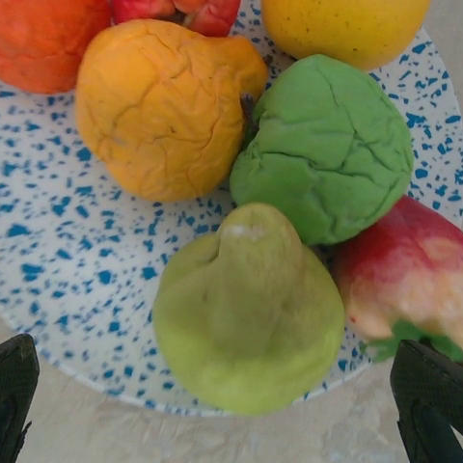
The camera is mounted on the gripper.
1. Out of the speckled plate and the fruit, which one is the farther away?
The speckled plate.
2. How wide is the fruit, so I know how far to open the claw in inches?
2.4 inches.
3. What's the distance between the fruit at (166, 106) and the speckled plate at (31, 241) in inches?
3.7 inches.
